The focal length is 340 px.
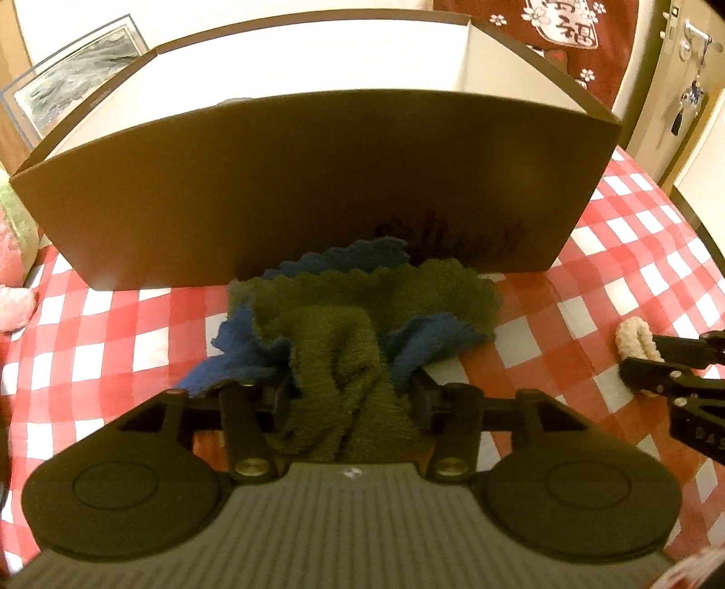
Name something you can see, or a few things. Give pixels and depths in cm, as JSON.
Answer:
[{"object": "brown box", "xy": [317, 181], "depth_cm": 14.6}, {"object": "green-and-blue cloth", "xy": [358, 317], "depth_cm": 14.7}]

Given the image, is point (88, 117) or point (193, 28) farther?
point (193, 28)

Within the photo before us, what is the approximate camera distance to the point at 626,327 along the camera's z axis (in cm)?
17.0

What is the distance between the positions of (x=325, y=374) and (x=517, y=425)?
7.6cm

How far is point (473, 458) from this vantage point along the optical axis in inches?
2.48

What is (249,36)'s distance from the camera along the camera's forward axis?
0.265 meters

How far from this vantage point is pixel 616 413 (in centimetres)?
14.9

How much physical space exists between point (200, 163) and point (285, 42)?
24.5cm

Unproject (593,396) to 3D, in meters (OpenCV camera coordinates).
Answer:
(0.145, 0.064, 0.159)

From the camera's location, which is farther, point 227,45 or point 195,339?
point 227,45

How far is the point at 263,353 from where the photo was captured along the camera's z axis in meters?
0.139

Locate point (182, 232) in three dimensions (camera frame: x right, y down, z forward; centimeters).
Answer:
(-9.3, -3.1, 16.8)

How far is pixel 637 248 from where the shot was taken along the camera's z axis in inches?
8.69

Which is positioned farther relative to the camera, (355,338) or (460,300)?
(460,300)

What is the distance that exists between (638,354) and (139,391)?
0.311 metres

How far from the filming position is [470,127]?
0.123m

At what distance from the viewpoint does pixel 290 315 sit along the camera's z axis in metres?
0.151

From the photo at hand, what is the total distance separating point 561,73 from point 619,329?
17.1 cm
